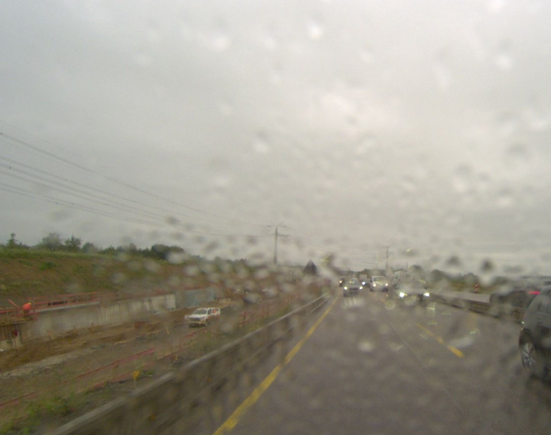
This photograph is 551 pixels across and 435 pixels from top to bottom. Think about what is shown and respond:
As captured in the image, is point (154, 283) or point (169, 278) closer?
point (154, 283)

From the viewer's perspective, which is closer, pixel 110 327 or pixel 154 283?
pixel 110 327

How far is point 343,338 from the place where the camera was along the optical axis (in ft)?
34.6

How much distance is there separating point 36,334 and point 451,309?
1536 inches

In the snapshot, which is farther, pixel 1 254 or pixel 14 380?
pixel 1 254

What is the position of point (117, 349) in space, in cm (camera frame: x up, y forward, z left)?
(-1004, 3166, 1138)

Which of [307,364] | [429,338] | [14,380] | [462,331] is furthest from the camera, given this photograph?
[14,380]

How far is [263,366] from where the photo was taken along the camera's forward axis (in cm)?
755

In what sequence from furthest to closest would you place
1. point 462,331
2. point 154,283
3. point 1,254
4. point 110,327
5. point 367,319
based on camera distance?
point 154,283, point 1,254, point 110,327, point 367,319, point 462,331

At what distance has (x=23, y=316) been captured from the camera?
40.7 metres

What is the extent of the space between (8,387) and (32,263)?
33383mm

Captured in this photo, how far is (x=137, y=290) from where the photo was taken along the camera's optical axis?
6394 cm

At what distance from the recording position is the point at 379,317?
15.6m

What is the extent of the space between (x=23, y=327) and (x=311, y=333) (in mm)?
37166

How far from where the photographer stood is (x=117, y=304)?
54231mm

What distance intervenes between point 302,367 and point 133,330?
3911 centimetres

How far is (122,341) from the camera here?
3769cm

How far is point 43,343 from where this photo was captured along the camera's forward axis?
36324 millimetres

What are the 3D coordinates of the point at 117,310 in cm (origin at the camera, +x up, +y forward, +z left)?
(-1200, 5382, 1892)

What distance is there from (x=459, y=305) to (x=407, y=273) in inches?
1208

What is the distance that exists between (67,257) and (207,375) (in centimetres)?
6143

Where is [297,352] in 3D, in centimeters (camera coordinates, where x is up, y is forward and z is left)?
(-303, 875, -57)

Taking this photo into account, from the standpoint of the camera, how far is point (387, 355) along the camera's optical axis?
26.0 ft
